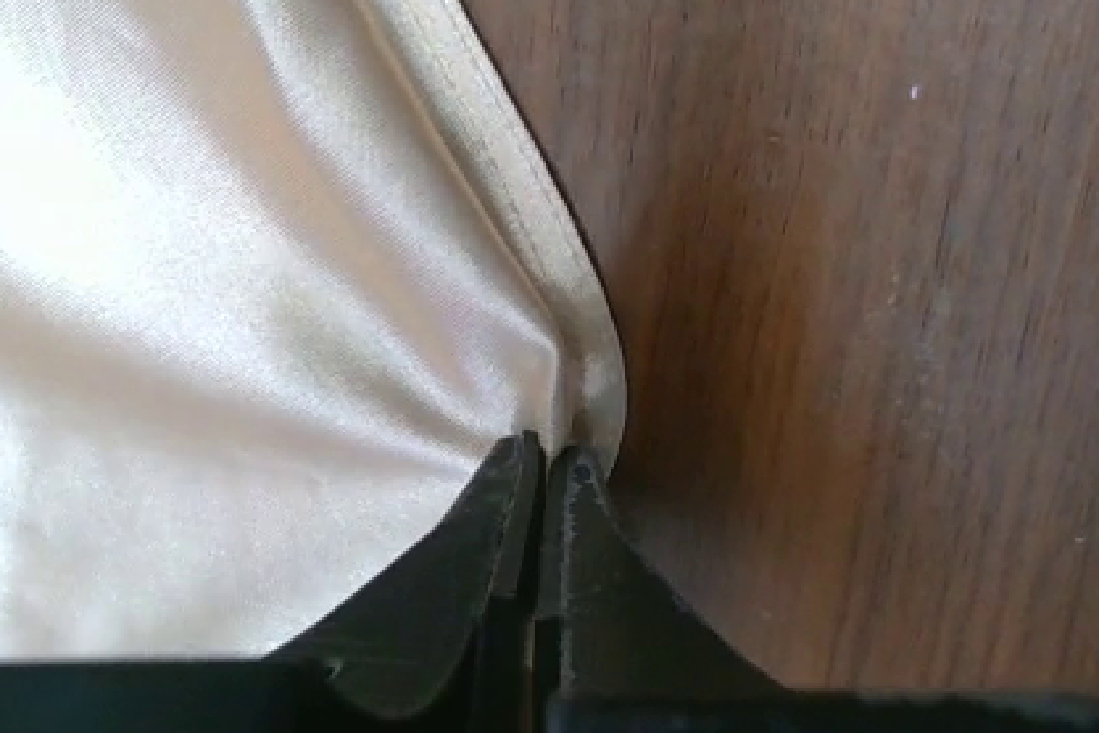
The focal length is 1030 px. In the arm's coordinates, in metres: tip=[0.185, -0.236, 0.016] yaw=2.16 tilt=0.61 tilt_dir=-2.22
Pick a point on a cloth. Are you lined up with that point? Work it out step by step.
Cloth: at (169, 262)
Going straight down, the gripper lands at: (557, 451)
Gap right in the image ≈ -0.059 m
Gap up in the image ≈ 0.026 m
Image right, in the arm's axes = (cos(yaw), sin(yaw)) = (cos(2.16), sin(2.16)) = (-0.556, 0.831)
Image up, in the arm's axes = (-sin(yaw), cos(yaw)) = (-0.831, -0.556)
Move = gap right × image right + gap up × image up = -0.059 × (-0.556, 0.831) + 0.026 × (-0.831, -0.556) = (0.011, -0.063) m
New position = tip + move = (0.185, -0.236) + (0.011, -0.063) = (0.196, -0.299) m
Length of the move = √(0.011² + (-0.063)²) = 0.064 m
Lined up (within 0.02 m)? 0.064 ≥ 0.02, so no
